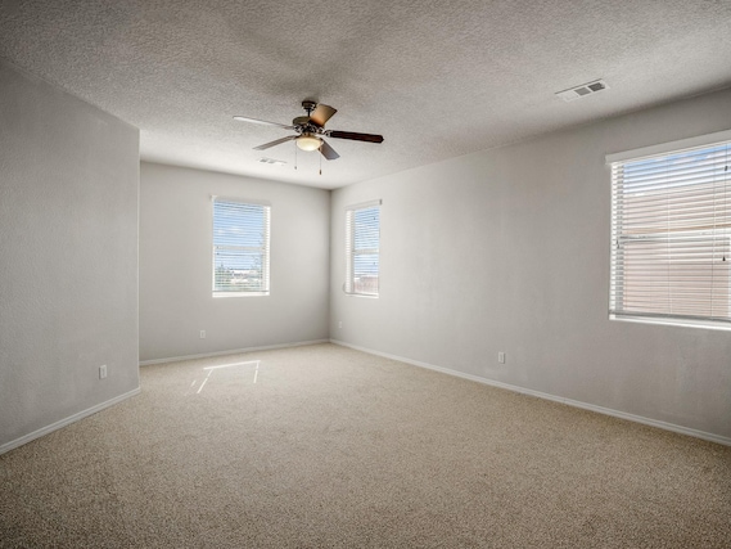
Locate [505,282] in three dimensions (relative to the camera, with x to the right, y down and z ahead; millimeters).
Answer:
(1558, 86, 4459)

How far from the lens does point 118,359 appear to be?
4.08 m

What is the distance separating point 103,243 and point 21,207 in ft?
2.68

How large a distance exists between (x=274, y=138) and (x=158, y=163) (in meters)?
2.14

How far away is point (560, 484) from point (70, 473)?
119 inches

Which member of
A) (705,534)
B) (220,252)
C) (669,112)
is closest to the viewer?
(705,534)

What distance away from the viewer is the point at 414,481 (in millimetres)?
2471

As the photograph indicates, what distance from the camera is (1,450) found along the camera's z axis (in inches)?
114

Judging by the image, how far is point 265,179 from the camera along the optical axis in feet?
21.1

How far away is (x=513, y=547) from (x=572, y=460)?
1119 millimetres

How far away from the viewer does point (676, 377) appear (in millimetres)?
3201

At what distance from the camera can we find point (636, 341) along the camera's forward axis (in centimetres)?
344

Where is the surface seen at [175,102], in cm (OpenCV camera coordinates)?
(-160, -145, 351)

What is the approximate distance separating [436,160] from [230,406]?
146 inches

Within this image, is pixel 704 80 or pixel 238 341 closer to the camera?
pixel 704 80

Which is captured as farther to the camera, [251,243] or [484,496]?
[251,243]

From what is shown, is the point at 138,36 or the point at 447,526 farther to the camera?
the point at 138,36

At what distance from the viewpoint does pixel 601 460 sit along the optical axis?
2.72 metres

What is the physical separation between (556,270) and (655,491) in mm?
2137

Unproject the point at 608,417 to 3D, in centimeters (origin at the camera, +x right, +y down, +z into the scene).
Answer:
(217, 127, 354)

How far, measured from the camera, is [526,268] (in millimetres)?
4269

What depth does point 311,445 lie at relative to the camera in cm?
300

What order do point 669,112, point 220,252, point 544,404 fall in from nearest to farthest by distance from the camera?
1. point 669,112
2. point 544,404
3. point 220,252
